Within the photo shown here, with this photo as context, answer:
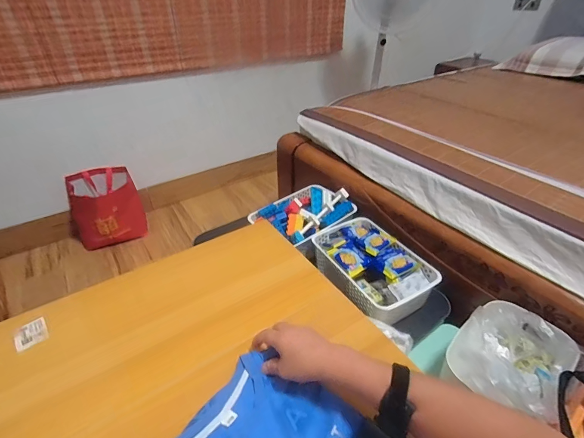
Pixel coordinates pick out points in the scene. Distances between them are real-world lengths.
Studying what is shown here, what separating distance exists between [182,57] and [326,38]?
89.7 cm

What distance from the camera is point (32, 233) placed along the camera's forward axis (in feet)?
4.77

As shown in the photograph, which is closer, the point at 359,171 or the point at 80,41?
the point at 359,171

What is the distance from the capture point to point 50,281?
4.550 feet

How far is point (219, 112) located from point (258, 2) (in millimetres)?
585

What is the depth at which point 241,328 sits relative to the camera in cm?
80.9

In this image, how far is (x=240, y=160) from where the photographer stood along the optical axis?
204.4cm

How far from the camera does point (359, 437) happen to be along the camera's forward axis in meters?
0.41

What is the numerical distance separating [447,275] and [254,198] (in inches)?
50.09

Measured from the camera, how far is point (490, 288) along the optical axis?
79.3 cm

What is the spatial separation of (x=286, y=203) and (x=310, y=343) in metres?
0.64

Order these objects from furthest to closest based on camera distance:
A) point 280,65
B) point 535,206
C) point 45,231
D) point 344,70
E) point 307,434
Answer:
point 344,70
point 280,65
point 45,231
point 535,206
point 307,434

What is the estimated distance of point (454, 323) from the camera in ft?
2.84

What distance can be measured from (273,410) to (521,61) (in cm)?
236.4

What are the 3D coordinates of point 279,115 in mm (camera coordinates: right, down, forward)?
(-75, -644, 2033)

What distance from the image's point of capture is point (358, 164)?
1.08 metres

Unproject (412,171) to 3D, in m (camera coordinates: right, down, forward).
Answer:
(0.349, -0.140, 0.946)

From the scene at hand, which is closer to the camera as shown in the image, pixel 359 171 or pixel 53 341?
pixel 53 341

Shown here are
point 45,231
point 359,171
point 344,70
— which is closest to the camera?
point 359,171

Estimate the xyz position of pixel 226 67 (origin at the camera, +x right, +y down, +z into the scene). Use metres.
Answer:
(-0.351, -0.807, 1.734)

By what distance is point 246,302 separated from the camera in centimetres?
82.4

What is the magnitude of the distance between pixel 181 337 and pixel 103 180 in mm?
1117
